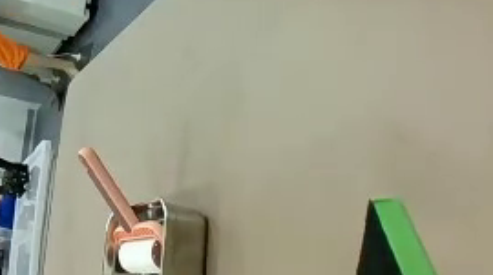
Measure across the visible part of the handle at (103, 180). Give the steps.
Physical size: about 11.0 cm
Edges: (84, 147), (132, 229)
Size in pixels = sqrt((132 - 84)^2 + (229 - 147)^2) = 95 px
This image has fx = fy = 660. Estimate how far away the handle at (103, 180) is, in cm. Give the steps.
Depth = focal length * physical size / size in pixels = 660 * 11.0 / 95 = 76.4 cm
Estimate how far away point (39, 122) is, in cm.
495.1
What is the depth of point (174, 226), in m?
0.668
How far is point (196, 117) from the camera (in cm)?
79.4
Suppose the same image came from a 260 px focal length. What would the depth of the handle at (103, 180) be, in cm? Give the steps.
Depth = focal length * physical size / size in pixels = 260 * 11.0 / 95 = 30.1 cm
